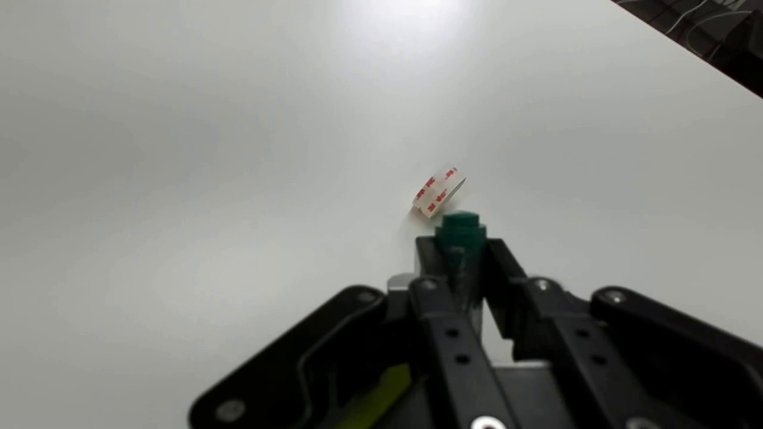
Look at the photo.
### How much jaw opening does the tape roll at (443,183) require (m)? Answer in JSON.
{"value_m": 0.021}

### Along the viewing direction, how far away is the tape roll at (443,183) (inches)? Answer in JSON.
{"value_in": 12.7}

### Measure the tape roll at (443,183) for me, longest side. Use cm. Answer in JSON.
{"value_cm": 4.2}

